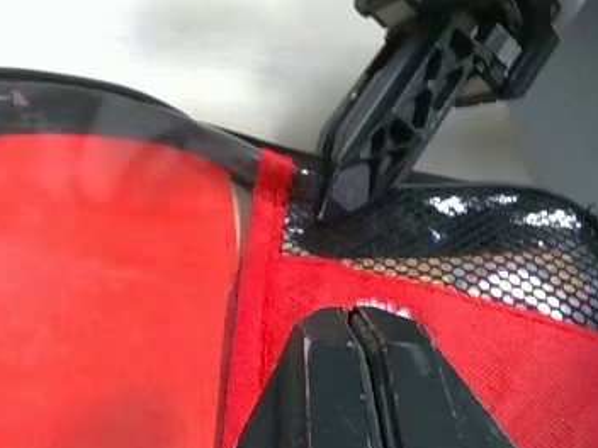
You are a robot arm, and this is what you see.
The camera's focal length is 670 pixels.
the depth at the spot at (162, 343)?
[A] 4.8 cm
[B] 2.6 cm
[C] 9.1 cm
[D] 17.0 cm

[D]

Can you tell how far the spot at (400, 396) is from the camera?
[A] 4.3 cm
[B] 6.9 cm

[B]

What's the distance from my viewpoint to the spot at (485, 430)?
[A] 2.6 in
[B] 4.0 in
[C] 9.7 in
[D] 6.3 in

[A]

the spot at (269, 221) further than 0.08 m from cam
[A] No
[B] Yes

[B]

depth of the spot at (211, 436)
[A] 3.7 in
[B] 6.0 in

[B]

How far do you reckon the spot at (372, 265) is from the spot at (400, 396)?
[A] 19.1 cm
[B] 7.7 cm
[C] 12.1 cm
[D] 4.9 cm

[C]

